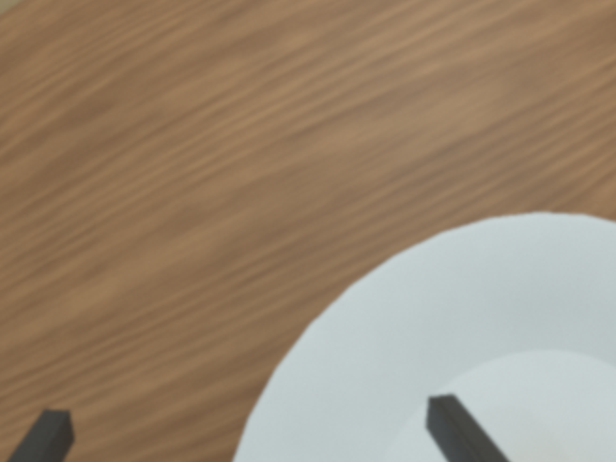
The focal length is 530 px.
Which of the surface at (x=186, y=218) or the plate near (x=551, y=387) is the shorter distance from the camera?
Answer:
the plate near (x=551, y=387)
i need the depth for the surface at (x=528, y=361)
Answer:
19.7 cm.
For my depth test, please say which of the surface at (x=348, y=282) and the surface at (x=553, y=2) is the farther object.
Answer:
I'd go with the surface at (x=553, y=2).
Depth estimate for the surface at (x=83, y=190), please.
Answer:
Roughly 26.3 cm.
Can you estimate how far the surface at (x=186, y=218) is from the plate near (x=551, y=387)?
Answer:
Close to 17.9 cm.
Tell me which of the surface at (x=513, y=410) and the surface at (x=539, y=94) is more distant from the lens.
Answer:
That would be the surface at (x=539, y=94).
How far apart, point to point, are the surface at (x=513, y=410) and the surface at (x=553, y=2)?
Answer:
They're about 22.5 cm apart.
